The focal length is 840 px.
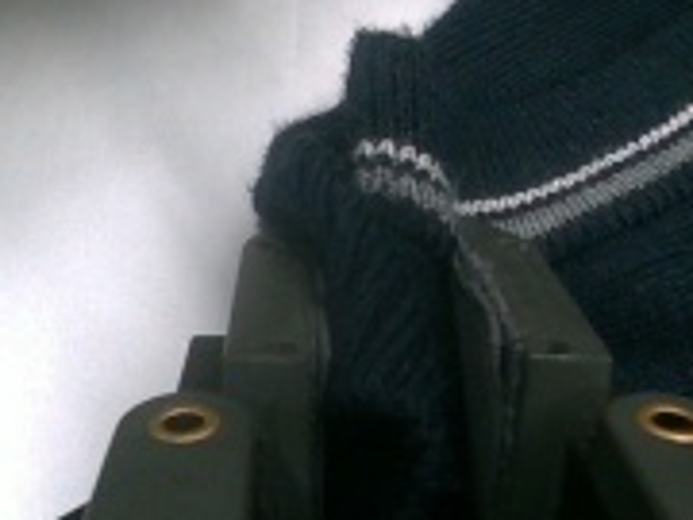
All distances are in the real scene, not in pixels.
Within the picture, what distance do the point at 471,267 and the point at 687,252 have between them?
0.032m

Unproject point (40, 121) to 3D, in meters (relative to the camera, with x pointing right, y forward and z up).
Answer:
(-0.048, 0.130, 0.022)

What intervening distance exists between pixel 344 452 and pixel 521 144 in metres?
0.046

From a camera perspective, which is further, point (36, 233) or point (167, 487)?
point (36, 233)

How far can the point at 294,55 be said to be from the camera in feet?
0.472

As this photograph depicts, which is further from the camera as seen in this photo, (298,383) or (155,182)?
(155,182)

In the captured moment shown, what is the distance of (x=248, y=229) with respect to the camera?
123mm

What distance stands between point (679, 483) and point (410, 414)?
0.023 metres

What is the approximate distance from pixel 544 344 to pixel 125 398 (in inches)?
2.30

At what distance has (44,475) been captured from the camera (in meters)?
0.100

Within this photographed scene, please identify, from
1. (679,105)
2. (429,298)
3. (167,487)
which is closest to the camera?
(167,487)

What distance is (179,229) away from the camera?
12.2 cm

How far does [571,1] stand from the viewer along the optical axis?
5.49 inches

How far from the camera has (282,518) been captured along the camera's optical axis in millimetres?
72

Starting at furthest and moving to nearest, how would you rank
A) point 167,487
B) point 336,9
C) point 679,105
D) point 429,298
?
point 336,9, point 679,105, point 429,298, point 167,487

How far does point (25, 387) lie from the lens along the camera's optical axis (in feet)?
0.348

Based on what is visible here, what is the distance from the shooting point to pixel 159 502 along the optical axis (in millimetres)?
58

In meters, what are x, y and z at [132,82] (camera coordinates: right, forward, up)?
(-0.035, 0.136, 0.029)

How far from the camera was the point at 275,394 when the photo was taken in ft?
0.234

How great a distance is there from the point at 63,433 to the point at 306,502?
0.045m

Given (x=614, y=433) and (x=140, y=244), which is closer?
(x=614, y=433)

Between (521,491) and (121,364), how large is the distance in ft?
0.190

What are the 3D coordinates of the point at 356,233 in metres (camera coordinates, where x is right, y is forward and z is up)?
(0.001, 0.084, 0.003)
